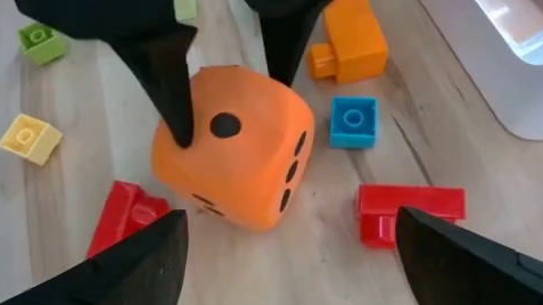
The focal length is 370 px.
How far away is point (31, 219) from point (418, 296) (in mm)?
298

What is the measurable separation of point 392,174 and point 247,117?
12.2cm

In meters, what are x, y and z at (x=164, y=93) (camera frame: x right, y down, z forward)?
(-0.050, -0.027, 0.174)

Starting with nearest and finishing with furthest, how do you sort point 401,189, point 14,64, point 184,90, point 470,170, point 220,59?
1. point 184,90
2. point 401,189
3. point 470,170
4. point 220,59
5. point 14,64

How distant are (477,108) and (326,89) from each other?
4.52 inches

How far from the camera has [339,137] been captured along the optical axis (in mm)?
261

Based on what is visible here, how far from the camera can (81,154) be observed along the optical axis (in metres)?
0.305

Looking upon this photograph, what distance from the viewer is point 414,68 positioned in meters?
0.303

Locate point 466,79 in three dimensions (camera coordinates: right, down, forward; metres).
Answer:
(0.152, -0.057, 0.293)

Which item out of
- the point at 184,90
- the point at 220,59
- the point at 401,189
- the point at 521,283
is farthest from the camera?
the point at 220,59

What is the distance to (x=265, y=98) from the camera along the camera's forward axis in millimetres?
211

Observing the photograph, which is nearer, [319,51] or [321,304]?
[321,304]

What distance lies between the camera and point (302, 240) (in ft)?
0.839

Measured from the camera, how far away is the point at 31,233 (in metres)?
0.280

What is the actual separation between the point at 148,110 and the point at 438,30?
25.4cm

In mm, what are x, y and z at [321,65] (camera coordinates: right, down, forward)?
(38, -66, 287)

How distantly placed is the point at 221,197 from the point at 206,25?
0.667ft

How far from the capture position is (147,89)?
0.592 ft

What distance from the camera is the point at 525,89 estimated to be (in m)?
0.235

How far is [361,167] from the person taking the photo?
27.3cm

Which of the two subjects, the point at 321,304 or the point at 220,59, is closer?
the point at 321,304
